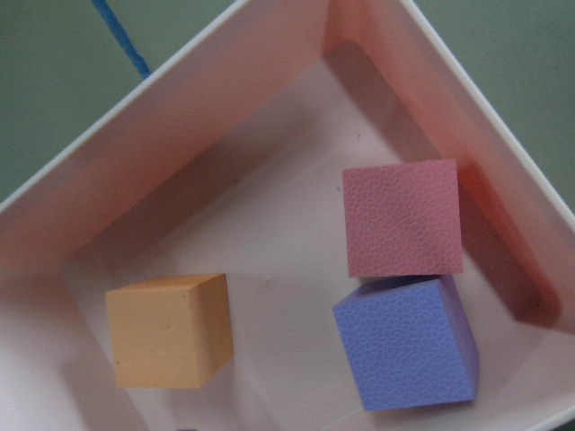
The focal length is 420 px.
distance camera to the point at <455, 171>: 0.220 metres
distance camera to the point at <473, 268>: 0.275 metres
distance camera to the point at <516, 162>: 0.181 metres
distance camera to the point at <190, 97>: 0.247 metres
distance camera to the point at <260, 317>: 0.309 metres
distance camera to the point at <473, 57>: 0.277 metres
